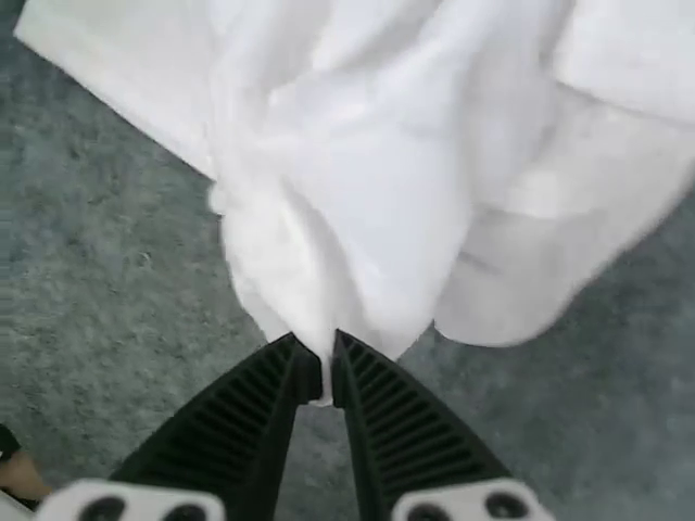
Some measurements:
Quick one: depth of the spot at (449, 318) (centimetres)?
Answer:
21.9
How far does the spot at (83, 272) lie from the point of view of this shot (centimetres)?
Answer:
20.7
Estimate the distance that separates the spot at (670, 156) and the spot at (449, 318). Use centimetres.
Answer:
10.7
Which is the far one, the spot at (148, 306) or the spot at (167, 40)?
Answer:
spot at (148, 306)
